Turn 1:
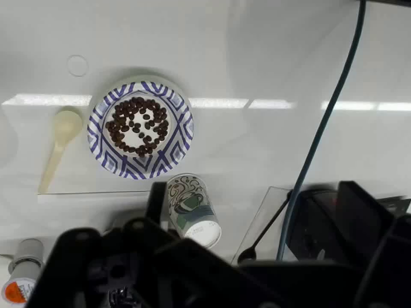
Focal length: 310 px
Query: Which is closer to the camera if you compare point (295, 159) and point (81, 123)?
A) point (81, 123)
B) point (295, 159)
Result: A
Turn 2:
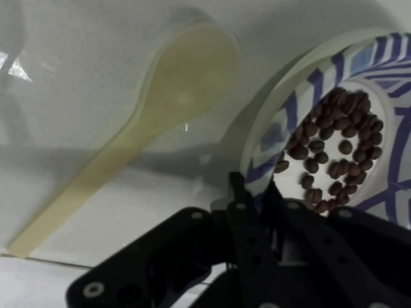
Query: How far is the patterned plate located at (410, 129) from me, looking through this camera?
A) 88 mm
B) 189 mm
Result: B
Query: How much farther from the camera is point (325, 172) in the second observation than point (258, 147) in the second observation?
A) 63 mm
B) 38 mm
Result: A
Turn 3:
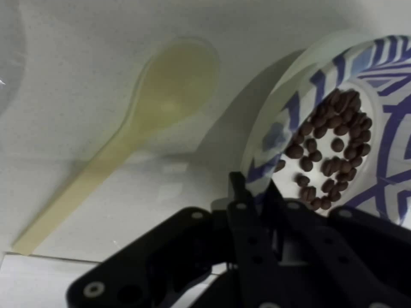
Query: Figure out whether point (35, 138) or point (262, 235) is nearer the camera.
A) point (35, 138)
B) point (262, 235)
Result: B
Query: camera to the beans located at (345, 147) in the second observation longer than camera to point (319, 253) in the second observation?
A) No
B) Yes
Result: B
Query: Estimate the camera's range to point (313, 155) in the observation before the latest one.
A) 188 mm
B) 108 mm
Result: A
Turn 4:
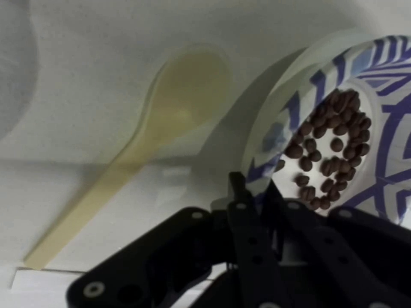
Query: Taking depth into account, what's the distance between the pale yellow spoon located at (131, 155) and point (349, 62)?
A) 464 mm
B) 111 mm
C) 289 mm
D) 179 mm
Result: B
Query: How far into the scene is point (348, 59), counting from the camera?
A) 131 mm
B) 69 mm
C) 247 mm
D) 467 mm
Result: A
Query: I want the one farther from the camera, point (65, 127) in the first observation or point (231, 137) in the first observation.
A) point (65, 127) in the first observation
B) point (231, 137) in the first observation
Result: B
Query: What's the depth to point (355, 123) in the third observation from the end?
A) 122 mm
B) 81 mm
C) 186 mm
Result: C
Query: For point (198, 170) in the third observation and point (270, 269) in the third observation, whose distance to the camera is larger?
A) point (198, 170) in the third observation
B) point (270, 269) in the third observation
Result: A
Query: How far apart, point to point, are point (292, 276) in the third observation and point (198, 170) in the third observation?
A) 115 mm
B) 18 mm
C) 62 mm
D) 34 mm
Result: A
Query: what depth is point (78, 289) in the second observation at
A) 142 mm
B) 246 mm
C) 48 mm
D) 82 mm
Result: D
